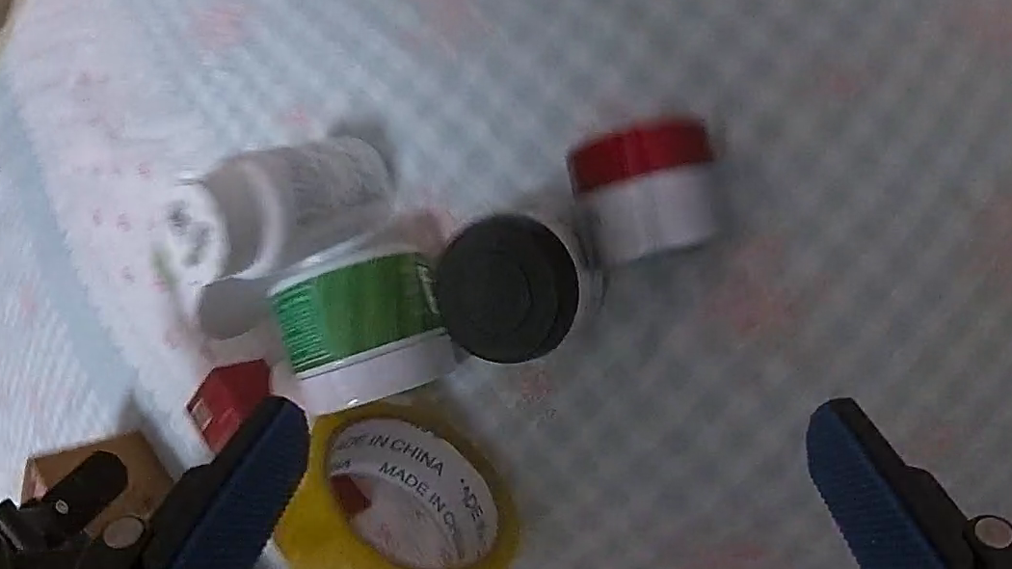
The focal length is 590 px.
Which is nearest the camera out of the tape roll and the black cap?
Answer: the black cap
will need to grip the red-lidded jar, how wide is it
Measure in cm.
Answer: about 4.6 cm
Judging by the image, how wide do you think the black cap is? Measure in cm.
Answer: about 5.1 cm
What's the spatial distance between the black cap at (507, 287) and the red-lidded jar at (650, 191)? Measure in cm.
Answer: about 5.7 cm
